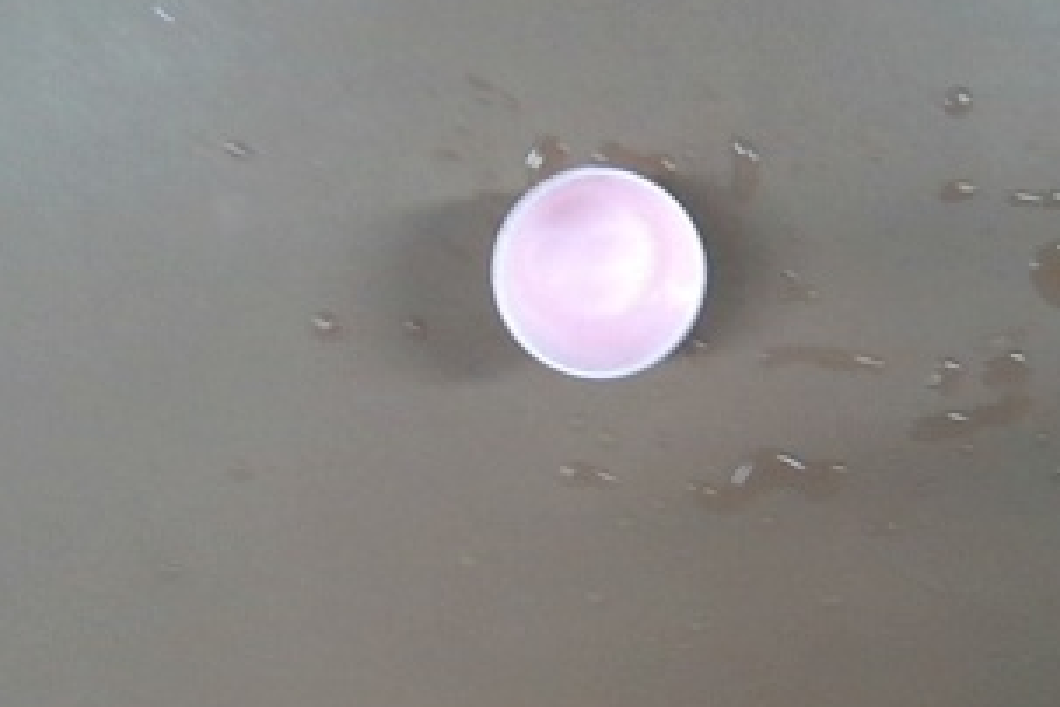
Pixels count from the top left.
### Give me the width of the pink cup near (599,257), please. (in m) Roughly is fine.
That'd be about 0.08 metres.

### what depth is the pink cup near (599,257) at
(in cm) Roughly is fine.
53 centimetres, roughly.

